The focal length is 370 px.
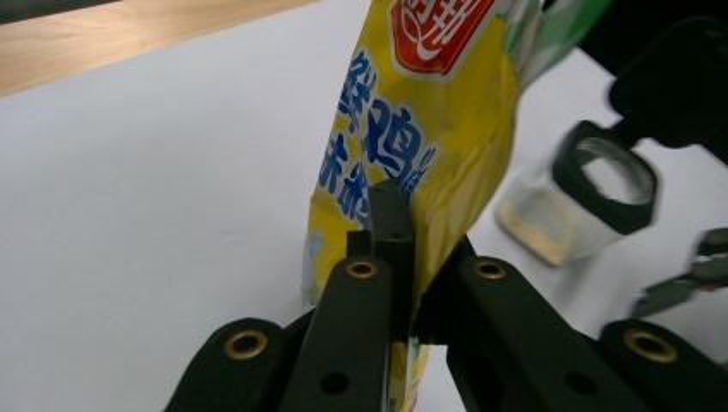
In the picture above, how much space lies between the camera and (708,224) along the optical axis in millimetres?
398

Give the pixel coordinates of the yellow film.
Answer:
(430, 172)

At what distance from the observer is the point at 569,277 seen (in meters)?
0.308

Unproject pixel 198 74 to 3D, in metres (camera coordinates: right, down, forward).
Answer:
(-0.131, -0.104, 0.293)

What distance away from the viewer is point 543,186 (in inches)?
10.47

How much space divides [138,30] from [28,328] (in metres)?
0.255

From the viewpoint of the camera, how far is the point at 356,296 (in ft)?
0.221

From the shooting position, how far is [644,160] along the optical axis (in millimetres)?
276

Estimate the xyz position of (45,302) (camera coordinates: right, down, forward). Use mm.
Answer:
(-165, 50, 192)

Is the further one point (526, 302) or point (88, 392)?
point (88, 392)

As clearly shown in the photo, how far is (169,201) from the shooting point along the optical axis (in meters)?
0.237

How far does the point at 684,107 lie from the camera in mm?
256

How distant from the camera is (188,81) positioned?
287mm

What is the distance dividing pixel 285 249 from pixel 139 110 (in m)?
0.145

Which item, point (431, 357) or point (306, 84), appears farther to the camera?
point (306, 84)

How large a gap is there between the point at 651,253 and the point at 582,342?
1.256 ft

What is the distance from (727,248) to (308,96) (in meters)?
0.302

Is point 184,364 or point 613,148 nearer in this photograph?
point 184,364
